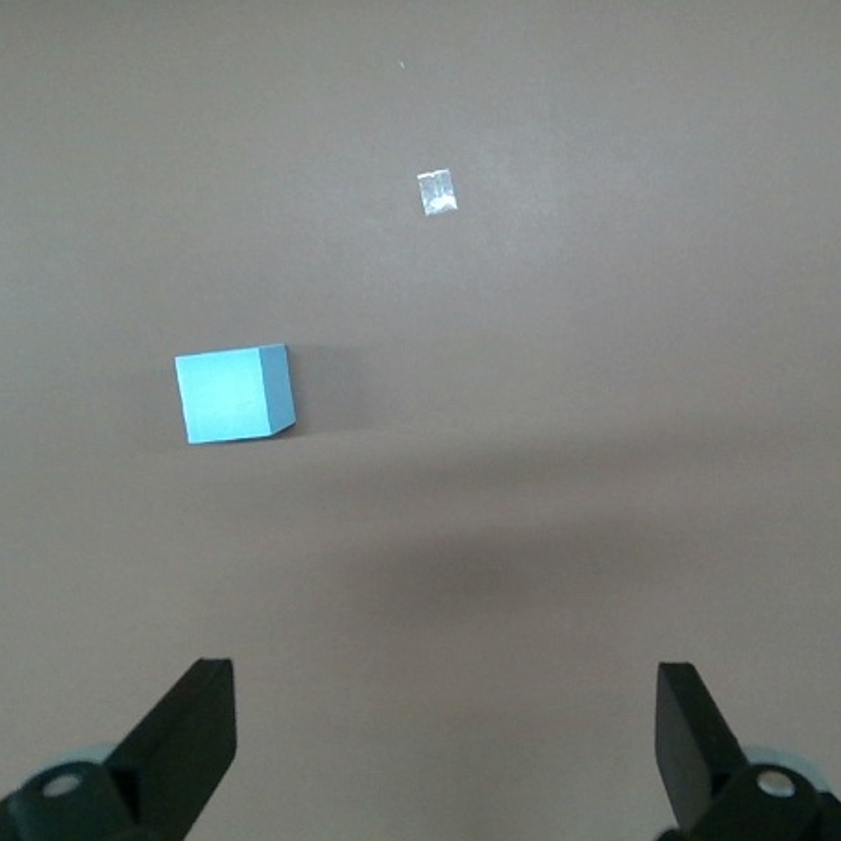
Q: Does the blue block measure wider than 50 mm across? Yes or no?
A: Yes
Q: How far away from the viewer does the blue block sit?
A: About 483 mm
